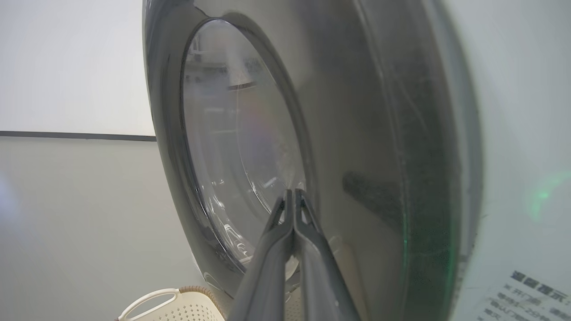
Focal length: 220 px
Input: What's the distance from my viewpoint to the surface at <78, 210>?
A) 0.84 meters
B) 0.41 meters
C) 1.19 meters
D) 0.59 meters
Output: A
Input: Estimate the distance from the camera to the surface at <51, 287>.
A) 0.54 meters
B) 1.03 meters
Output: A
Input: From the camera, how far is the surface at <105, 130>?
A) 1.54 meters
B) 0.85 meters
Output: A
Input: please estimate depth for the surface at <138, 145>
A) 0.69 meters
B) 3.21 meters
C) 1.49 meters
D) 6.89 meters
Output: C
Input: How far from the camera would you say the surface at <116, 113> is?
A) 0.73 meters
B) 1.52 meters
C) 0.35 meters
D) 3.16 meters
Output: B
Input: Report the point-to-point distance between the surface at <117, 27> and the surface at <80, 84>.
A) 0.45 meters
B) 0.82 meters
Output: A
Input: Distance of the surface at <117, 27> from the lens?
A) 1.29 meters
B) 0.76 meters
Output: A
